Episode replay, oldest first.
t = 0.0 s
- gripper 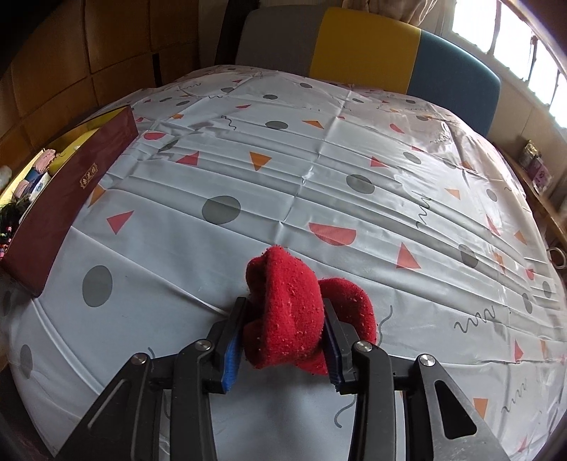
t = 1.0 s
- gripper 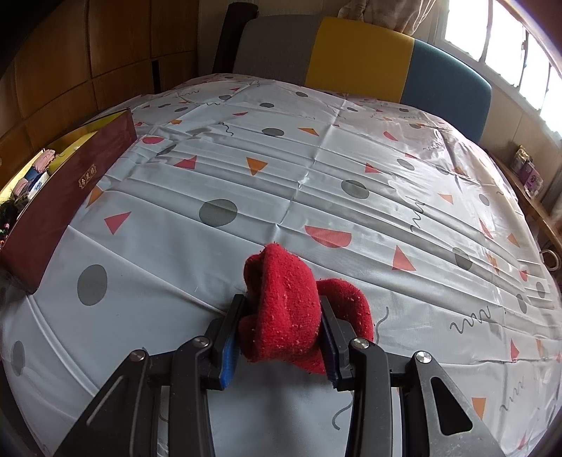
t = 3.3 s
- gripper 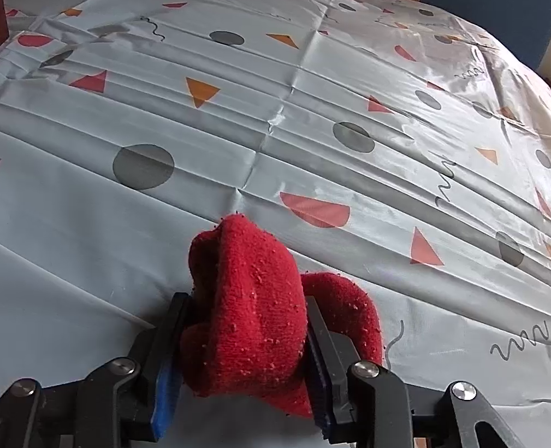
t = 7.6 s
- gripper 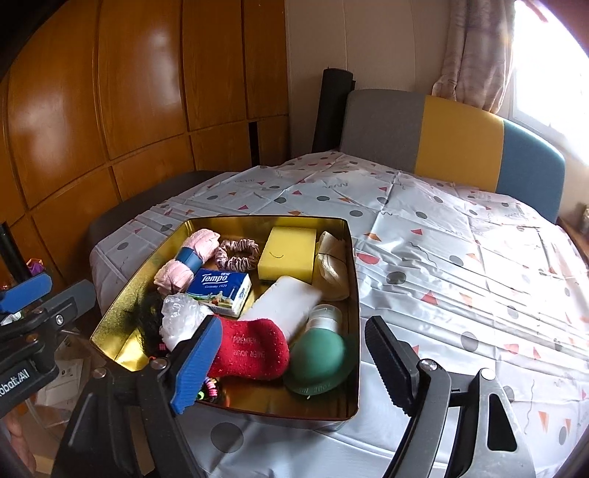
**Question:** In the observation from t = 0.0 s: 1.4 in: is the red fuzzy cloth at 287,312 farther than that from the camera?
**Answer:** yes

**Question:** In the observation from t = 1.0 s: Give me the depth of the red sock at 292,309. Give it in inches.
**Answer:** ~3.4 in

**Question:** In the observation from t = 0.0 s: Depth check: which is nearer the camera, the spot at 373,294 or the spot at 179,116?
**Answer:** the spot at 373,294

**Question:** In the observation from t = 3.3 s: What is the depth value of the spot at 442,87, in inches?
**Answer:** ~13.1 in

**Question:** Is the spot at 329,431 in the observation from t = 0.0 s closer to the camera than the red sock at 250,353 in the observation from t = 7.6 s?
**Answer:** yes

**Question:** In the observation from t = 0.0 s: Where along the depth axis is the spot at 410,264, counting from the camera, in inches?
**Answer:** ~6.0 in

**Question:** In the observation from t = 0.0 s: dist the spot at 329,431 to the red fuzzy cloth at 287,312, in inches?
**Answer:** ~3.0 in

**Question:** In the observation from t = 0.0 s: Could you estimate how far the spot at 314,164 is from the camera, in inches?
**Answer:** ~8.4 in

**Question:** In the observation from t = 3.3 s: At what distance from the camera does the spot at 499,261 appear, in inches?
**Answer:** ~7.4 in

